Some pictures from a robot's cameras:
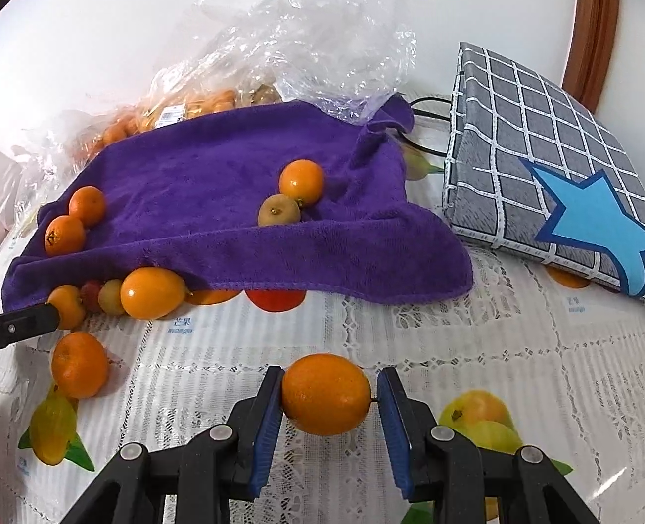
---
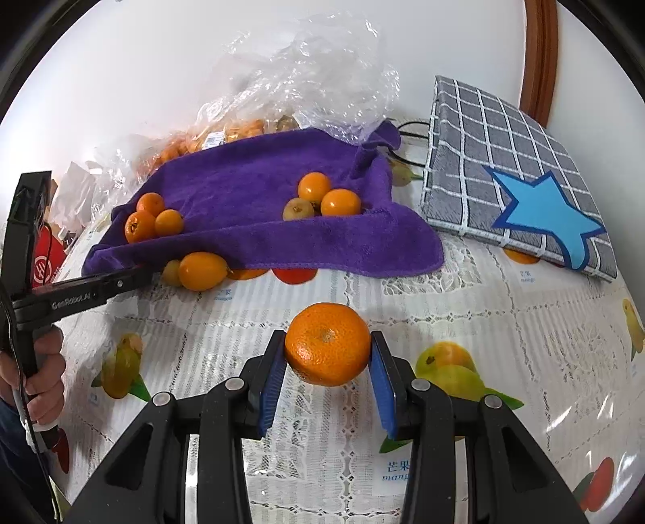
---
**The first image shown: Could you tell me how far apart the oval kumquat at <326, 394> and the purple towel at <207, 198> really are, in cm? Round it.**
20

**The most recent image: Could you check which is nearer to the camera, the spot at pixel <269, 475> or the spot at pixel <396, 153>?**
spot at pixel <269, 475>

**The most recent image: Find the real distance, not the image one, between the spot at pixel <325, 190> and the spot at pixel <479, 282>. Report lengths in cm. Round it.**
15

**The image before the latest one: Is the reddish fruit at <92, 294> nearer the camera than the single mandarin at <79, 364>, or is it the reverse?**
single mandarin

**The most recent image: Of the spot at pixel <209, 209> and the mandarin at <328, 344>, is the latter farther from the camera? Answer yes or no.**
no

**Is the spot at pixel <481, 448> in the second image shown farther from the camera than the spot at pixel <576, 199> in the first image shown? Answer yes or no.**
no

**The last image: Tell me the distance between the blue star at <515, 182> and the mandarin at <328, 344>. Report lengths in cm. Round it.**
27

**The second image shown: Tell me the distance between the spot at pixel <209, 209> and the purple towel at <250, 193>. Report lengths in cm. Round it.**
5

